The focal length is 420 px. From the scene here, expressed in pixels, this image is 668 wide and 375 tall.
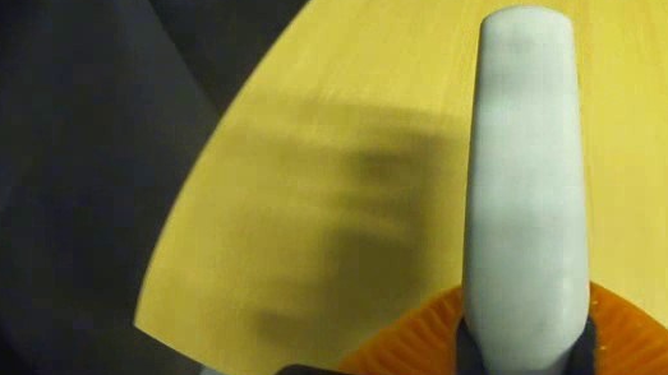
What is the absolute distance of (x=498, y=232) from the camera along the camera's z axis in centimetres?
10.8

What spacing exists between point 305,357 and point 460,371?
0.560ft

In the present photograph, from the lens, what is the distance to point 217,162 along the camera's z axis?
1.064ft

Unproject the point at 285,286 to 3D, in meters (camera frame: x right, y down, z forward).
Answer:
(-0.037, 0.073, 0.267)

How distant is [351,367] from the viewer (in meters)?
0.102

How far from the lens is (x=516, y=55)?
12.0 cm

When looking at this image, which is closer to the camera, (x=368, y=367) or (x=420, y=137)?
(x=368, y=367)

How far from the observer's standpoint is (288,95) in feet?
1.138

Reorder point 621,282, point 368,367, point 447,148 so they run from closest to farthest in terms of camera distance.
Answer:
point 368,367, point 621,282, point 447,148

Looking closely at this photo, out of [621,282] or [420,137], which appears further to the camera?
[420,137]

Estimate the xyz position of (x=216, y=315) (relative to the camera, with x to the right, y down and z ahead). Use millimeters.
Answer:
(-90, 100, 267)

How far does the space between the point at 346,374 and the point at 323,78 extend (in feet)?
0.987

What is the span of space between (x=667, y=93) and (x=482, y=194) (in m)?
0.296

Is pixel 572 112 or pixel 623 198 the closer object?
pixel 572 112

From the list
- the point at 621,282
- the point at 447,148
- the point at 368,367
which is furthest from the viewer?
the point at 447,148

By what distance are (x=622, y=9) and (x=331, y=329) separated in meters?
0.448

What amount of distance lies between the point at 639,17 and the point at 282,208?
416 mm

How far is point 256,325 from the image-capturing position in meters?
0.258

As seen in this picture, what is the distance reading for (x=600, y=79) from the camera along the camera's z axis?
0.286 meters

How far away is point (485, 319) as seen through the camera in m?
0.104

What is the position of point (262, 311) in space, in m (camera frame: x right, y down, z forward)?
(-0.055, 0.092, 0.261)

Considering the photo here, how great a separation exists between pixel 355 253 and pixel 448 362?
0.561ft

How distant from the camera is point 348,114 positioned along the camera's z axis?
12.75 inches
